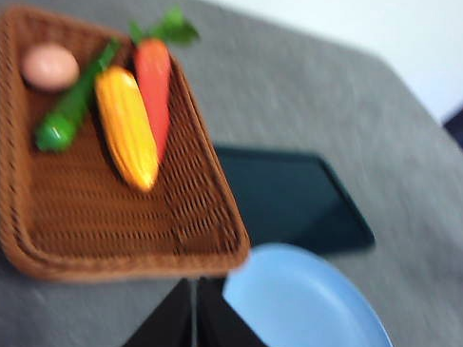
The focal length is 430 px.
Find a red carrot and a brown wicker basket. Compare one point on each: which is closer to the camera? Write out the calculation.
Red carrot: at (154, 75), depth ~ 45.0 cm
Brown wicker basket: at (112, 224), depth ~ 38.0 cm
Comparison: 38.0 < 45.0
Closer to the camera: brown wicker basket
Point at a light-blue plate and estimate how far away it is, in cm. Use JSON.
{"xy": [316, 322], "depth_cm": 43.4}
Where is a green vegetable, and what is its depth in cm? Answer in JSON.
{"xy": [71, 112], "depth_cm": 39.5}
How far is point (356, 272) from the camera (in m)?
0.52
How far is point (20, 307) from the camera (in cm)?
31.1
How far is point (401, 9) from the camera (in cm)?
102.8
